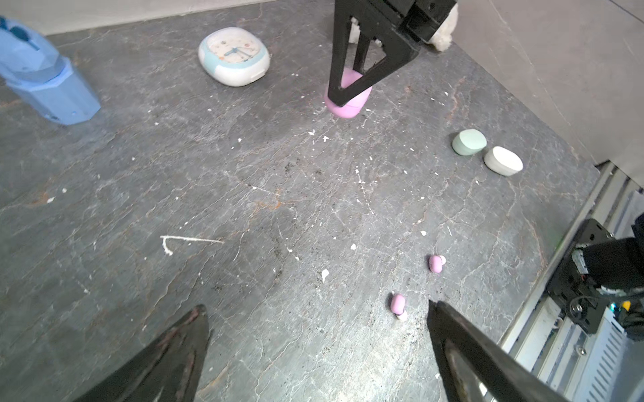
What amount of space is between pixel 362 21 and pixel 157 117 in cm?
31.7

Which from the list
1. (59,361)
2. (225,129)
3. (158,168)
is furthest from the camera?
(225,129)

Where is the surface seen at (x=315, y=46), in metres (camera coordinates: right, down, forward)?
(-0.013, -0.280, 0.469)

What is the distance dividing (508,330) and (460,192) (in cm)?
19.0

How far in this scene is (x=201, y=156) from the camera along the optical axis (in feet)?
1.029

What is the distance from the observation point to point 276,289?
261mm

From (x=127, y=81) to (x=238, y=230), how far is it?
0.281 meters

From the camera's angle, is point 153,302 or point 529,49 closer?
point 153,302

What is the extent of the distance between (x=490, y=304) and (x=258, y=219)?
33.0cm

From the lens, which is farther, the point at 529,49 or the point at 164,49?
the point at 529,49

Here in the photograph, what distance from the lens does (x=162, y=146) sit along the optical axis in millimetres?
308

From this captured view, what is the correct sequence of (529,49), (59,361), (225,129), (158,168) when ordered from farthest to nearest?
(529,49) > (225,129) > (158,168) > (59,361)

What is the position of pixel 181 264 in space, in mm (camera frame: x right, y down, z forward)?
(-157, 78, 253)

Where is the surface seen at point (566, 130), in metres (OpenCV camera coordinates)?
(0.592, -0.134, 0.543)

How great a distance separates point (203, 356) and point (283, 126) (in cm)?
31.9

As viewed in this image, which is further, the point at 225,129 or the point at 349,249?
the point at 225,129

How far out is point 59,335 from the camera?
0.210 m

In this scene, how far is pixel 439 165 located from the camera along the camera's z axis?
397mm

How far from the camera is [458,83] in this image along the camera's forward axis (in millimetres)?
521

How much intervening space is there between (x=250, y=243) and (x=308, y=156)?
0.148 m

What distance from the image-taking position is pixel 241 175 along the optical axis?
313 mm

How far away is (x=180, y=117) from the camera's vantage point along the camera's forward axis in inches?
13.07

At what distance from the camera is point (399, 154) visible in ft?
1.278
